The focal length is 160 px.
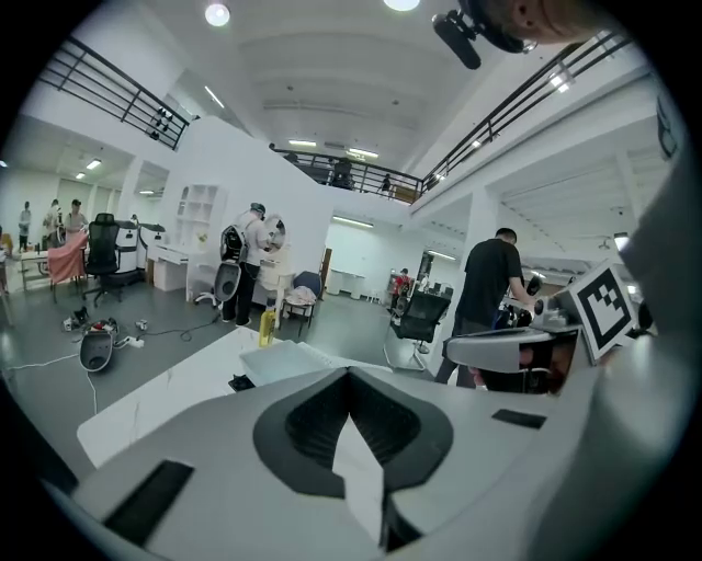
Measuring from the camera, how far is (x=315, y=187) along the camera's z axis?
2438 millimetres

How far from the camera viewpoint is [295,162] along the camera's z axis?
400.8 centimetres

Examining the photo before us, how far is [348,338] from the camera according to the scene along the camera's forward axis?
2.444 m

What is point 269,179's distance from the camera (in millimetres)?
2338

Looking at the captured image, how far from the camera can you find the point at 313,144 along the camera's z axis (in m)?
5.798

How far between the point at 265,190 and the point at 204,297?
77.60 inches

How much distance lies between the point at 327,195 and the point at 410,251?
3502mm

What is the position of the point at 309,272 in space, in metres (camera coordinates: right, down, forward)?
(-0.626, -0.100, 2.485)

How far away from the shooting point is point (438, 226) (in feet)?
13.184

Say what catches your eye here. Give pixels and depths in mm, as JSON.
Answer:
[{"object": "pan", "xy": [287, 361], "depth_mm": 380}]

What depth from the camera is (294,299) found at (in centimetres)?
215.7

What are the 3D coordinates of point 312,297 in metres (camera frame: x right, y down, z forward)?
(-0.545, 0.264, 2.282)

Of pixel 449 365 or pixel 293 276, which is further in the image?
pixel 293 276

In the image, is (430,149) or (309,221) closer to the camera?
(309,221)

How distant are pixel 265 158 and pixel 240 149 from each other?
24.90 inches

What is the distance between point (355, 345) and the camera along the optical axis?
226.7 cm

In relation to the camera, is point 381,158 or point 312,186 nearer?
point 312,186

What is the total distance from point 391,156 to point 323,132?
2889 millimetres
